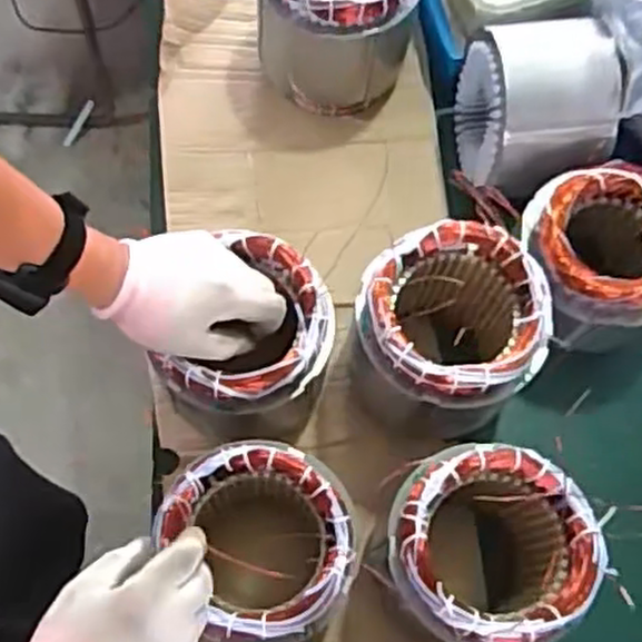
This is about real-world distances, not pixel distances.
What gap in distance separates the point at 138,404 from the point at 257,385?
3.630 ft

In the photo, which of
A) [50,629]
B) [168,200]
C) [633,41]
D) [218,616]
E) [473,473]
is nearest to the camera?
[50,629]

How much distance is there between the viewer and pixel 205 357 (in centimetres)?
62.1

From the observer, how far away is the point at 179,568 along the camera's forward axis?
0.489 metres

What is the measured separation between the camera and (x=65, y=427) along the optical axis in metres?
1.649

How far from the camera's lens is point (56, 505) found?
91.1 cm

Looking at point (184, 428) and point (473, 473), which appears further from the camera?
point (184, 428)

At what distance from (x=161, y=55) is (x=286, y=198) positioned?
21.2 centimetres

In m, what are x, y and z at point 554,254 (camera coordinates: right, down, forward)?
(0.196, -0.055, 0.714)

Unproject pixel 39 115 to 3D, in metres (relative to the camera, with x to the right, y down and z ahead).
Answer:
(-0.615, -0.449, 1.765)

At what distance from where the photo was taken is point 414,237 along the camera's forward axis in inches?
26.73

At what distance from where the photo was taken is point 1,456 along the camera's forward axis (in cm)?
76.7

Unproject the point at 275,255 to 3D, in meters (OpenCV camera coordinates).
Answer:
(-0.038, -0.053, 0.668)

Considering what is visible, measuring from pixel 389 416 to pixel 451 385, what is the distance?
156 mm

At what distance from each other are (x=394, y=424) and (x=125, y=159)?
117.5cm

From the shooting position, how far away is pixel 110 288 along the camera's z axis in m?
0.581

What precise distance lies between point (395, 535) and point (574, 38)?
1.582ft

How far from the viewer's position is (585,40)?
777 millimetres

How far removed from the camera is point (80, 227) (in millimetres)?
568

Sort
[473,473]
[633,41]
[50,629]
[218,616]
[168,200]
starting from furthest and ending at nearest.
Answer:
[168,200] → [633,41] → [473,473] → [218,616] → [50,629]

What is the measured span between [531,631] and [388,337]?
0.774 feet

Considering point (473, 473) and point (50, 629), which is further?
point (473, 473)

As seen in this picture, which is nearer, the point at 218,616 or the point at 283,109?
the point at 218,616
